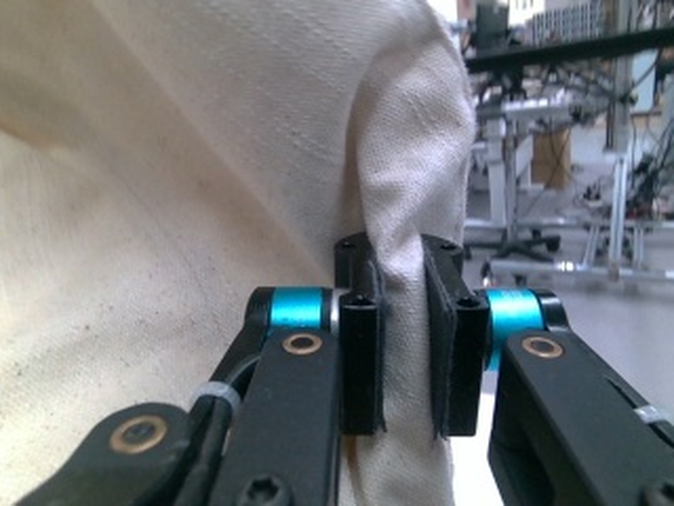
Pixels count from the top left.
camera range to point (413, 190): 0.11 m
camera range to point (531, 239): 2.24 m
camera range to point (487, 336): 0.08 m
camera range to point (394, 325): 0.09 m
